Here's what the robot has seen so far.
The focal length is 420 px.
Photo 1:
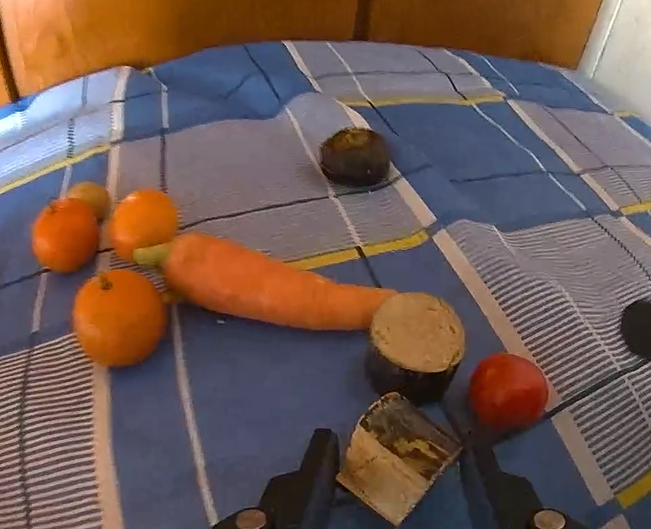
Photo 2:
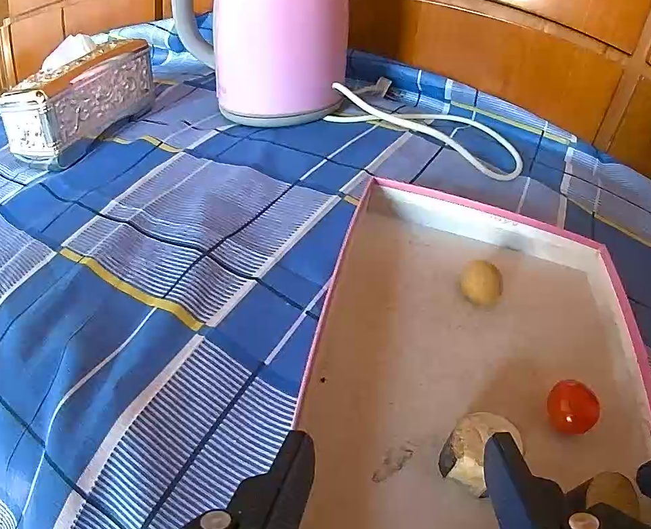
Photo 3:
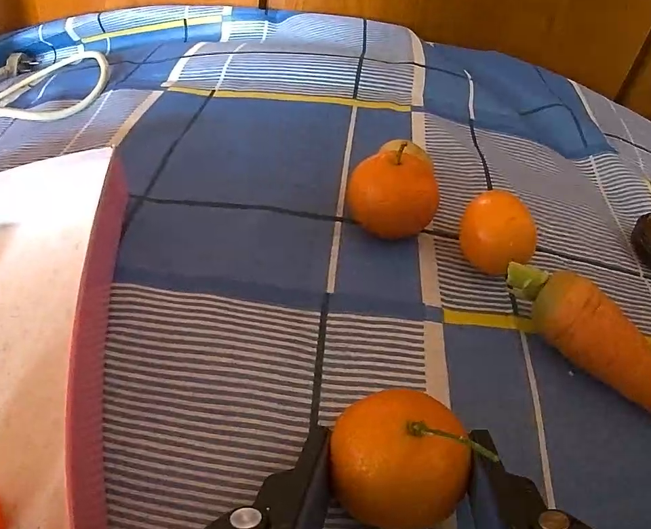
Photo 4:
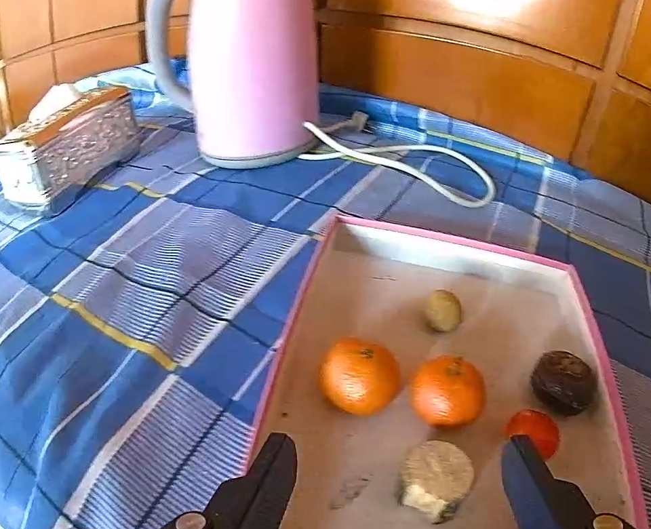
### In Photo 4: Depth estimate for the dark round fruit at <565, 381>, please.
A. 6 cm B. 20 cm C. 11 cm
B. 20 cm

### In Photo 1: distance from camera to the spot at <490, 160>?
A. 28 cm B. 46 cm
A. 28 cm

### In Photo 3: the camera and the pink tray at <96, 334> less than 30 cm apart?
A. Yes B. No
A. Yes

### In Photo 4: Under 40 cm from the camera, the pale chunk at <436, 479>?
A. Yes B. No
A. Yes

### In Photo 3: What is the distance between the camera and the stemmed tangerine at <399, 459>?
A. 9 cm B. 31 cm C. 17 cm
A. 9 cm

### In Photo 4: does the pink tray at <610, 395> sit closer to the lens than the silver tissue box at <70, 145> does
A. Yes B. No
A. Yes

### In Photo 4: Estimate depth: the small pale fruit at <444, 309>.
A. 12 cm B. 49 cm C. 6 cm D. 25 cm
D. 25 cm

